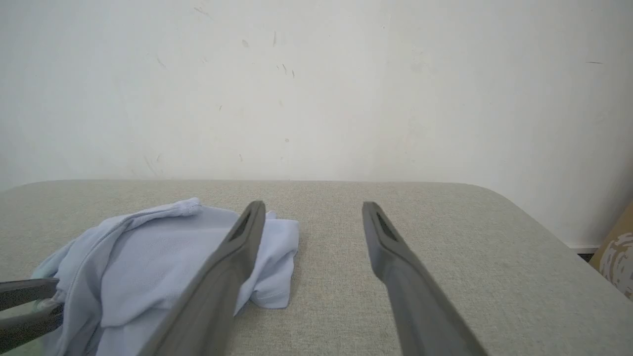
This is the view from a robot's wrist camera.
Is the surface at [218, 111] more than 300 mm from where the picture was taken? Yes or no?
Yes.
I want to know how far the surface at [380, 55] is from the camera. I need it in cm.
~50.5 cm.
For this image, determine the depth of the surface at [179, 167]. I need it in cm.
~66.3 cm.
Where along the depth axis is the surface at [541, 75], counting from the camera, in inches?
~19.7 in.
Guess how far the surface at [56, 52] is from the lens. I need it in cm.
~53.8 cm.
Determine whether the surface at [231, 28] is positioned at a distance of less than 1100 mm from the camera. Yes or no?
Yes.
